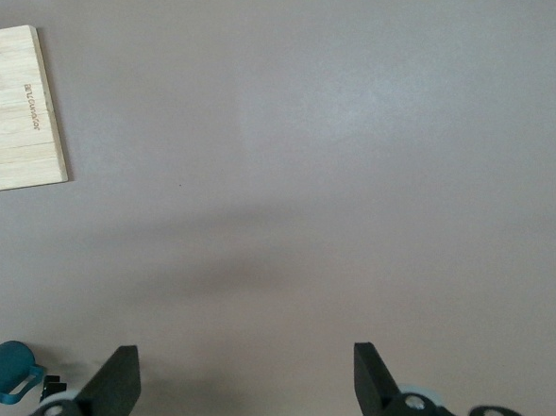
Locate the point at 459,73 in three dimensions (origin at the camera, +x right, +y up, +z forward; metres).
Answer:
(0.261, 0.195, 0.530)

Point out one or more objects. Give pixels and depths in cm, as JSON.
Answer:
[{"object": "board", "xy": [10, 109], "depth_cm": 56.1}, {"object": "cup", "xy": [1, 375], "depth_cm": 57.0}]

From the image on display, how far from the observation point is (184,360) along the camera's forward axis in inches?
24.83

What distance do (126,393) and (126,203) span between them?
0.502 m

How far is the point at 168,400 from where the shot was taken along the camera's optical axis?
2.118ft

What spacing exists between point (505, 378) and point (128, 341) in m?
0.641

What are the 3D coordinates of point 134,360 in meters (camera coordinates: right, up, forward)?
(-0.057, -0.061, 0.142)

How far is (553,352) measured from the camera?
1.923 feet

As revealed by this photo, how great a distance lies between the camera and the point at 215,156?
571mm

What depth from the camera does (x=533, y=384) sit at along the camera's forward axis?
59.7 centimetres

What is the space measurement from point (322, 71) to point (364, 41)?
7.3cm

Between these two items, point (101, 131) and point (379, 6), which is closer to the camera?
point (379, 6)

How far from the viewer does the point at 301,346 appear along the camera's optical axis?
61.3cm

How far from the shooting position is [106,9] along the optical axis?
54.7cm

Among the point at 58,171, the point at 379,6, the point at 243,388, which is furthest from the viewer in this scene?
the point at 243,388

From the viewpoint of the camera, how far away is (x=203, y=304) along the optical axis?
2.007 ft

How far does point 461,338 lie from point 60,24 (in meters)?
0.802

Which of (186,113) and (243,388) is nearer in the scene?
(186,113)
